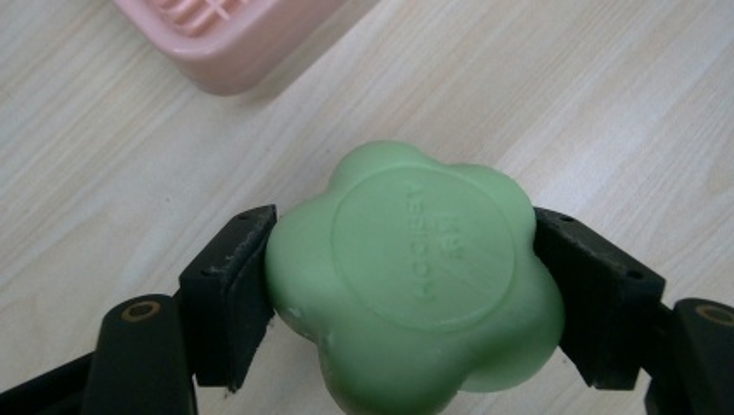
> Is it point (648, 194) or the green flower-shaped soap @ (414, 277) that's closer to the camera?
the green flower-shaped soap @ (414, 277)
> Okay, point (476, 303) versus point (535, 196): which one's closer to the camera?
point (476, 303)
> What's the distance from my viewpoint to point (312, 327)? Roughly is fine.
73 mm
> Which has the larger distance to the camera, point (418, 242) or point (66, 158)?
point (66, 158)
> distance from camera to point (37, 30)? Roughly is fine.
160 mm
